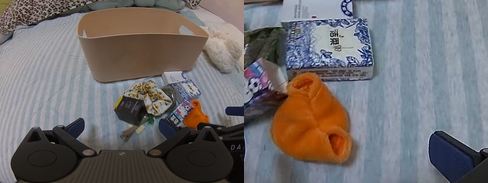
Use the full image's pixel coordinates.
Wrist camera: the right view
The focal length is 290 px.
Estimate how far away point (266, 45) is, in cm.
21.0
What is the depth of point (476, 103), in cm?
20.1
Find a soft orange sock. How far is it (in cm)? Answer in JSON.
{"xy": [312, 123], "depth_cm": 17.9}
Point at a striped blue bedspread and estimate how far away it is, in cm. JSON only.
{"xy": [458, 66], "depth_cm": 21.9}
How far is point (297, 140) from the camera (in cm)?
17.9
